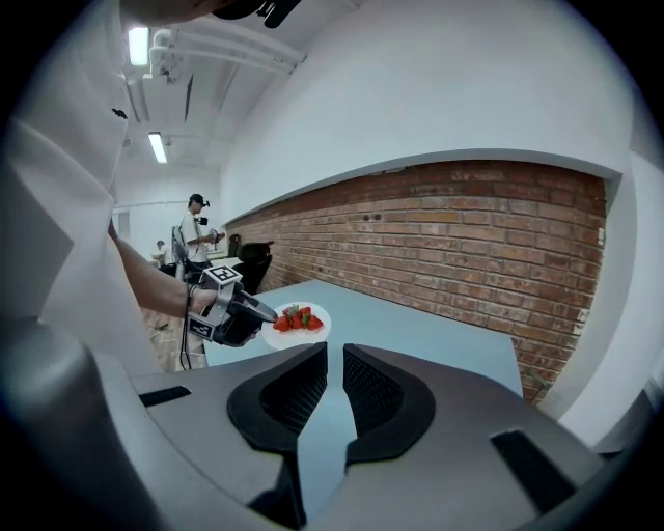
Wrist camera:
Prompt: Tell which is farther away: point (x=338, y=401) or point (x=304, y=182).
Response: point (x=304, y=182)

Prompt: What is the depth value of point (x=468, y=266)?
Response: 52.4 cm

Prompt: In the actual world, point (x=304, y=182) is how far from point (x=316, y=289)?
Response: 70.1 cm

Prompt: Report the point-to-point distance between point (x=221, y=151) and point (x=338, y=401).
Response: 433.5 cm

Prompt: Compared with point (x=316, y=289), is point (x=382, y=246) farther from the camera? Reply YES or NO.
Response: NO

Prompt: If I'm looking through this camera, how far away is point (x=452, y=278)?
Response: 57.2 cm

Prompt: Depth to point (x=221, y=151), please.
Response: 251.4 cm

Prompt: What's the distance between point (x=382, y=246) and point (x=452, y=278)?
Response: 36.6 cm

